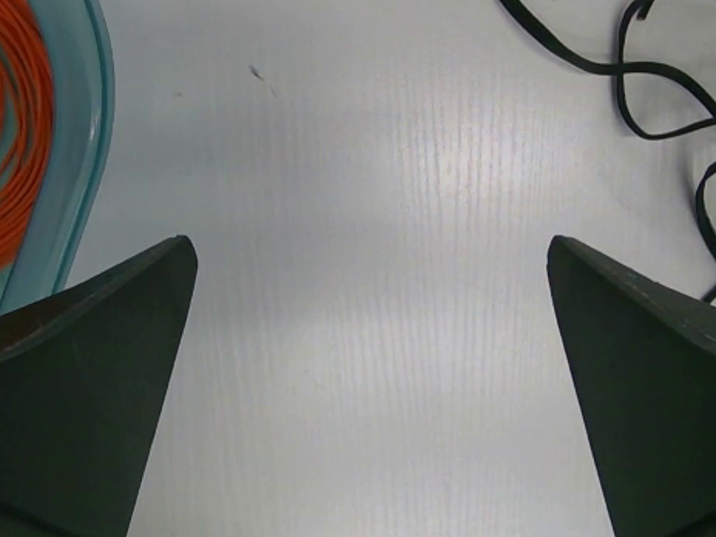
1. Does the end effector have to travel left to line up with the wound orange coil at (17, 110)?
yes
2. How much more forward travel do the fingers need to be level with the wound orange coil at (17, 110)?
92 millimeters
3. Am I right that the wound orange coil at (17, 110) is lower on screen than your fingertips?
no
